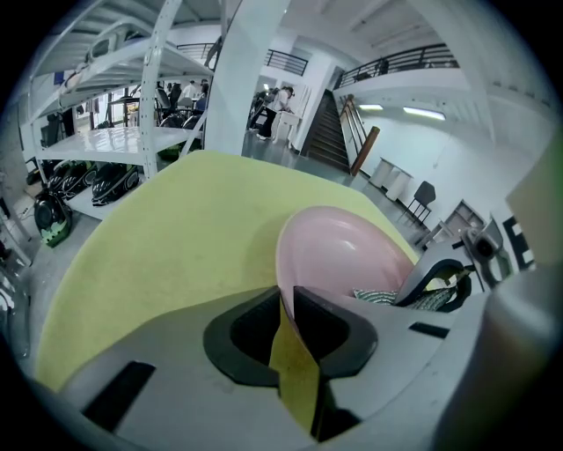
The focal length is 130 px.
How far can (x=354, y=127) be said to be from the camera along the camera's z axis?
9.719ft

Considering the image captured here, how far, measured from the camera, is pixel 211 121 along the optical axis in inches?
24.69

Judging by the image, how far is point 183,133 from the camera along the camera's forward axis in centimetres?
62.2

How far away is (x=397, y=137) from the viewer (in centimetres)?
260.5

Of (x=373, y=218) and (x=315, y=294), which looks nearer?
(x=315, y=294)

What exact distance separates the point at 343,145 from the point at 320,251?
393.9 centimetres

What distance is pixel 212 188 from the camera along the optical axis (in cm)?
21.7

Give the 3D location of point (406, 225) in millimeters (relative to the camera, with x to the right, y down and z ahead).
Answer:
(2172, 48, 1871)

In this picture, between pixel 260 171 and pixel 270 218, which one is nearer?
pixel 270 218

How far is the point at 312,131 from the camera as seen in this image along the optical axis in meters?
2.392

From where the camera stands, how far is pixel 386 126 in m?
2.847

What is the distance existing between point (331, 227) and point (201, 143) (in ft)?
3.441

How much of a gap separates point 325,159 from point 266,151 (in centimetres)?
142.1

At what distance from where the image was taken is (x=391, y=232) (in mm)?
336

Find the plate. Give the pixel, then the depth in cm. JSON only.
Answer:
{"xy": [342, 255], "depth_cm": 17.6}

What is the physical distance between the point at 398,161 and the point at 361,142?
1.139 meters

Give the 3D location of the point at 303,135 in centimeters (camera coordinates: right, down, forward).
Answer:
(38.9, -177.1, 240.0)

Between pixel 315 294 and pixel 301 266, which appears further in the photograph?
pixel 301 266
